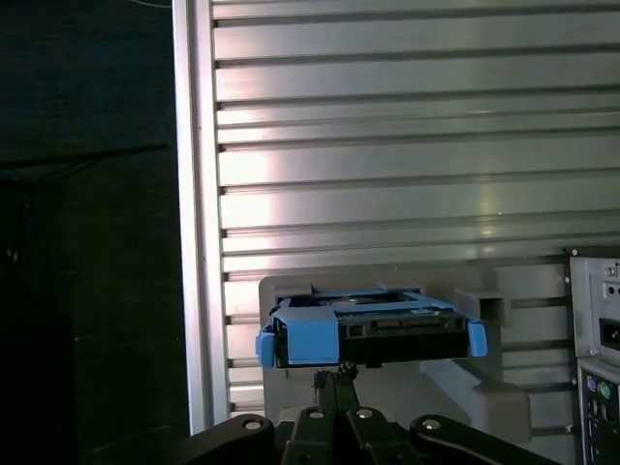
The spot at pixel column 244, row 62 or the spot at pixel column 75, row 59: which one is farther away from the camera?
The spot at pixel column 75, row 59.
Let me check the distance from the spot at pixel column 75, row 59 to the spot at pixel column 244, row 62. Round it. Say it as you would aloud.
One hundred fifteen centimetres.
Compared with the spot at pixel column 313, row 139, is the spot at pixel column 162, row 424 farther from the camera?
Yes.
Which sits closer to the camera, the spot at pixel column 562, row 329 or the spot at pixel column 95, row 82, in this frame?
The spot at pixel column 562, row 329.
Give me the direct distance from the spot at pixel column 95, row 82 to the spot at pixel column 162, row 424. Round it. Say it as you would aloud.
One hundred seven centimetres.
